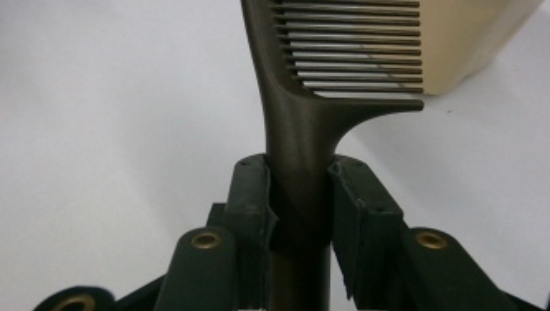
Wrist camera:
- Which is closer to where the photo was taken from, the comb near 308,121 or point 451,90?
- The comb near 308,121.
- Which is closer to where the photo was taken from, point 279,9 or point 22,210?
- Point 279,9.
- Which is closer to where the photo was taken from, point 85,123 or point 321,9?
- Point 321,9.
